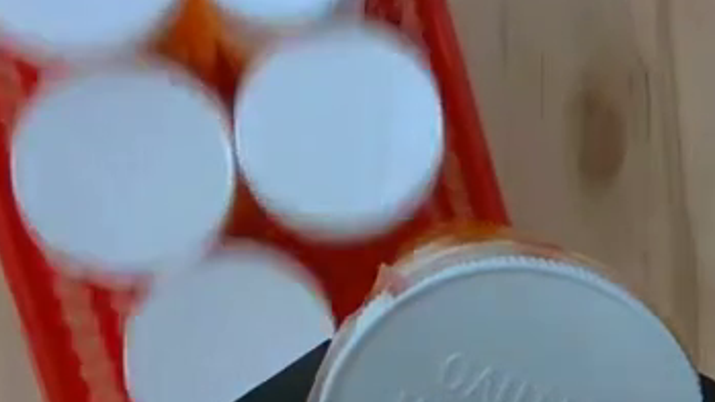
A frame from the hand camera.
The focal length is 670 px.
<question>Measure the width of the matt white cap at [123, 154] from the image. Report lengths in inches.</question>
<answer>1.8 in</answer>
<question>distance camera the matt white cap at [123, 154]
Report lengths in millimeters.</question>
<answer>138 mm</answer>
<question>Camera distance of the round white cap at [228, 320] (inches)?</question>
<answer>5.6 in</answer>
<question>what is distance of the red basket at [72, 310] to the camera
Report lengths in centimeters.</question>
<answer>15.1 cm</answer>
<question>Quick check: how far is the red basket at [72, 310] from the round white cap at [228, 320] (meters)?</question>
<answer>0.040 m</answer>
